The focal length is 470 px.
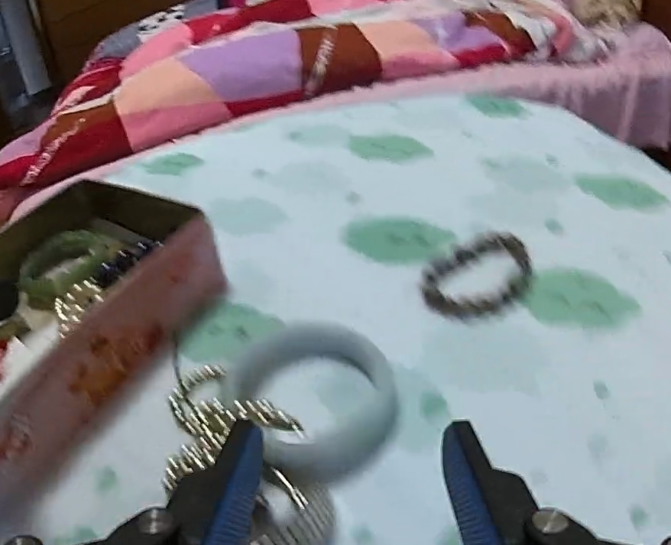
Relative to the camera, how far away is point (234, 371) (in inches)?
7.89

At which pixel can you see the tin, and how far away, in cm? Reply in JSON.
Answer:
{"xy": [109, 358], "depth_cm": 20.4}

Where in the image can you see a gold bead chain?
(201,458)

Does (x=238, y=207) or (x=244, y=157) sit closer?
(x=238, y=207)

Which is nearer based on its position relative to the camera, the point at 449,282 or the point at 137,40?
the point at 449,282

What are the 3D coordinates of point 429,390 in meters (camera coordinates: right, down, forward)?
(0.040, 0.050, 0.193)

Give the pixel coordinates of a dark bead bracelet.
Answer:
(438, 289)

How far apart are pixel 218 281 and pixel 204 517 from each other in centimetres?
20.1

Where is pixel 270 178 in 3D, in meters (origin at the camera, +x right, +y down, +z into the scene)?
(-0.050, -0.073, 0.356)

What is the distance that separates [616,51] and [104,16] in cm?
299.7

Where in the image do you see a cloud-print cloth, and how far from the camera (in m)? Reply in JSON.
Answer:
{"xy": [591, 404], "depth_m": 0.171}

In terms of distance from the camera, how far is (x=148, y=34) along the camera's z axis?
154.2cm

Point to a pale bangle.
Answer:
(369, 374)

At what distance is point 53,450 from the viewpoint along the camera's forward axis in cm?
17.9

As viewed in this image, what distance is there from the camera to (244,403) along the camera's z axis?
19.2 centimetres

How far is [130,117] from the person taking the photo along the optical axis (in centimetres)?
83.7

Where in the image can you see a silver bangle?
(300,527)

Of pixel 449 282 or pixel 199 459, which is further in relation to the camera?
pixel 449 282

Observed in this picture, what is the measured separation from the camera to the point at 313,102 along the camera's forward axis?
92.7cm

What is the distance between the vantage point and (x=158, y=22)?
1.698 metres

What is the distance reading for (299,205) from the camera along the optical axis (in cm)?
32.1

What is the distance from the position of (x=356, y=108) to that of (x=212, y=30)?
2.773 ft

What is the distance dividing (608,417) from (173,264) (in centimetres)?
21.7
